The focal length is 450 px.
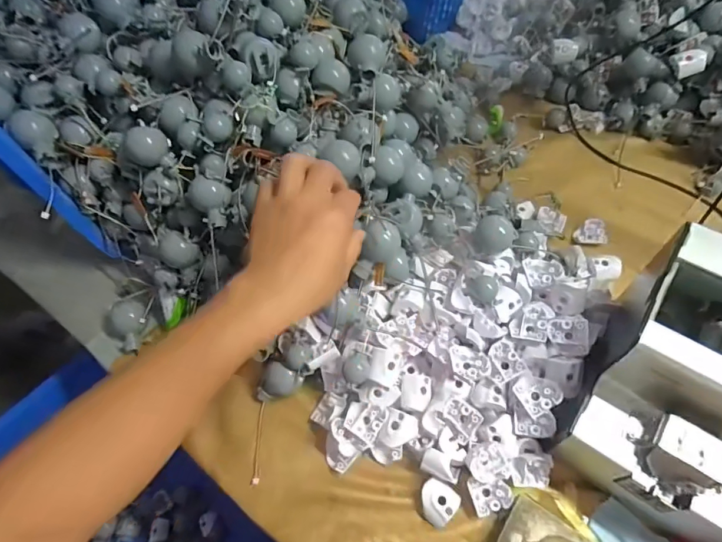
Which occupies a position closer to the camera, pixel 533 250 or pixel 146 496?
pixel 533 250

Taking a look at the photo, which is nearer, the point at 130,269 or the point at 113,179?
the point at 113,179

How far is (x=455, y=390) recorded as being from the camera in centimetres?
39.2

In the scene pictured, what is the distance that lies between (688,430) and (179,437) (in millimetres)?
342

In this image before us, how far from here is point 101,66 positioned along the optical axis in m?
0.461

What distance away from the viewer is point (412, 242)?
1.382ft

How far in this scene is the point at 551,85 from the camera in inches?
25.84

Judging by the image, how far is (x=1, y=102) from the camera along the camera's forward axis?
17.58 inches

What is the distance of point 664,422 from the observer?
311mm

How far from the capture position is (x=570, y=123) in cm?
62.1

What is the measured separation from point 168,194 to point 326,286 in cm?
21.4

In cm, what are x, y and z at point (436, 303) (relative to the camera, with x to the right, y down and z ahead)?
(7.0, 3.0, 41.2)

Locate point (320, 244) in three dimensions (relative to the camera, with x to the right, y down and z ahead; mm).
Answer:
(-28, -18, 304)

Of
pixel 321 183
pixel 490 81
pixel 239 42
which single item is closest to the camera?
pixel 321 183

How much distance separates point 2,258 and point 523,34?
2.678 ft

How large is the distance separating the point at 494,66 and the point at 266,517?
68.9 cm

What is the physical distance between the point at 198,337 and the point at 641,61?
25.41 inches

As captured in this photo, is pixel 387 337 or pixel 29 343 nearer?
pixel 387 337

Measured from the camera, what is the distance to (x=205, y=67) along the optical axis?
40.6 cm

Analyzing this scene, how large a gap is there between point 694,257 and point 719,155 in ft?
1.083

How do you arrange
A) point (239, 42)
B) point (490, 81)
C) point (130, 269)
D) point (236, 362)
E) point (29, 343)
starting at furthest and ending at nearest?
point (29, 343) → point (490, 81) → point (130, 269) → point (239, 42) → point (236, 362)

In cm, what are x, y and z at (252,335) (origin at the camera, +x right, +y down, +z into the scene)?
(-7.0, 4.2, 28.8)

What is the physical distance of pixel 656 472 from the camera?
0.320m
